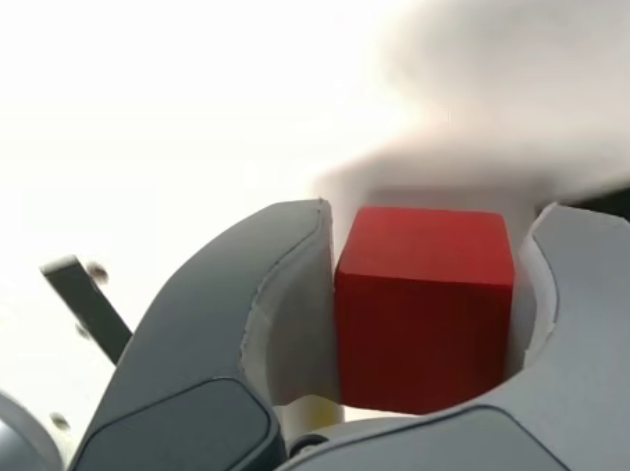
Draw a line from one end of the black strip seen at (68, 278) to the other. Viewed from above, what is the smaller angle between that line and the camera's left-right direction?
64°

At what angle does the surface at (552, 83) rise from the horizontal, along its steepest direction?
0°

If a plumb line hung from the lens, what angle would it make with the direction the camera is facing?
29°

